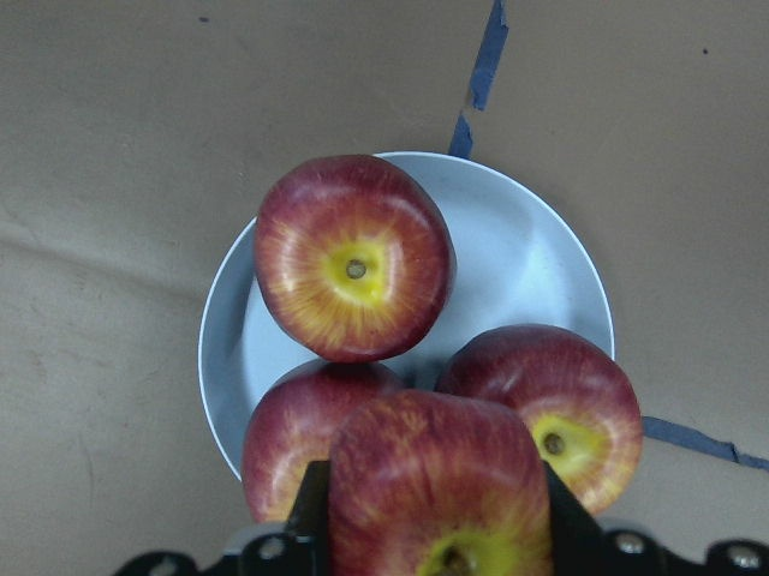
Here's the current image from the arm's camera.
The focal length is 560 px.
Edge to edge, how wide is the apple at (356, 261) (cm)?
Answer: 7.1 cm.
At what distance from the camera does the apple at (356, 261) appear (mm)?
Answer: 189 mm.
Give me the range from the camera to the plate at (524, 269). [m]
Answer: 0.254 m.
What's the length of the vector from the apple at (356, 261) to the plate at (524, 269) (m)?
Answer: 0.098 m.
